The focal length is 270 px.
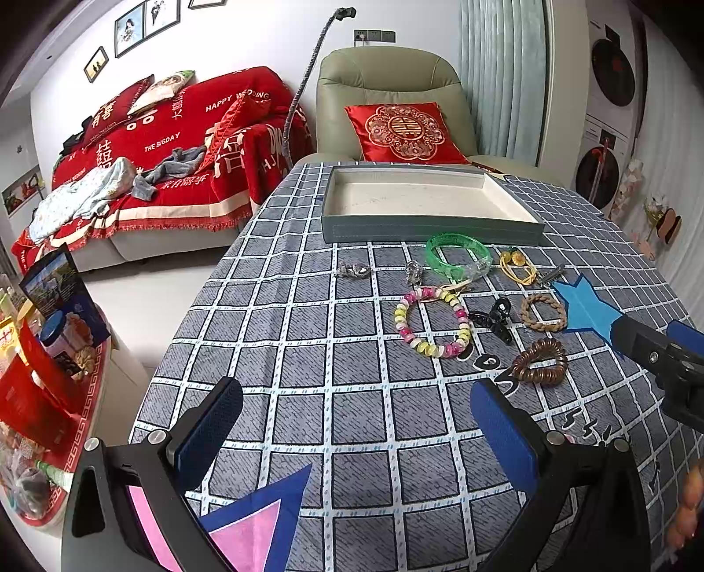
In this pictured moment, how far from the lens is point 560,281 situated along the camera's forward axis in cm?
25.4

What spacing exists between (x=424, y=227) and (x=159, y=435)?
300 millimetres

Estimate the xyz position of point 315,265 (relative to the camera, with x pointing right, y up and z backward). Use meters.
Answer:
(-0.042, 0.038, -0.284)

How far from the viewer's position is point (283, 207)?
1.281ft

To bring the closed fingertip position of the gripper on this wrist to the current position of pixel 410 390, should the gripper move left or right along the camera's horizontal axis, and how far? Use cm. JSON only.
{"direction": "right", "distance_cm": 3.8}

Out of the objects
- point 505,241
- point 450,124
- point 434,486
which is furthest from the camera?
point 450,124

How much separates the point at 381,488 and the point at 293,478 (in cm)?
5.2

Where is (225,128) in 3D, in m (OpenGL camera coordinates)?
(-0.536, 0.714, -0.861)

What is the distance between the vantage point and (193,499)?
0.376ft

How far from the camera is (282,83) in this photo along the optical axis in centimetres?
118.8

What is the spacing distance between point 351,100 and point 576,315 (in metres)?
1.216

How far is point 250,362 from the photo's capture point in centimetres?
19.7

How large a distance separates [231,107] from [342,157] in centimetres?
55.6

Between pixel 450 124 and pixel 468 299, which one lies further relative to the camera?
pixel 450 124

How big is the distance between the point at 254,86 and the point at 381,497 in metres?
1.743

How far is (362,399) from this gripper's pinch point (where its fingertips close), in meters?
0.052

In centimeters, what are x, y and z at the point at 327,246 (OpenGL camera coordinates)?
(-3.2, 6.3, -30.7)

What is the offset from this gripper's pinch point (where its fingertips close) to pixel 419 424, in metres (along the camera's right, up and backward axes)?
(0.041, -0.044, -0.026)

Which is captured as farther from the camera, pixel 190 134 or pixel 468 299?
pixel 190 134

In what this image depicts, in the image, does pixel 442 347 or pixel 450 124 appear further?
pixel 450 124

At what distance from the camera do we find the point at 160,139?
1.147 metres

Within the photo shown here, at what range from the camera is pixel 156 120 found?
3.543 feet

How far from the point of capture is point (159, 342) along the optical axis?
0.888 m

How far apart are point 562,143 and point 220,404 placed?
1.491 meters

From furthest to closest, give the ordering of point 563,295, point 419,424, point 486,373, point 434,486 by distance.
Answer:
point 563,295
point 486,373
point 419,424
point 434,486

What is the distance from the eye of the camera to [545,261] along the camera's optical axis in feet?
0.929

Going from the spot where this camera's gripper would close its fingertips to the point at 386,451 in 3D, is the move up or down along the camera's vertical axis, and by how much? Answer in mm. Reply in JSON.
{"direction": "down", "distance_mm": 56}
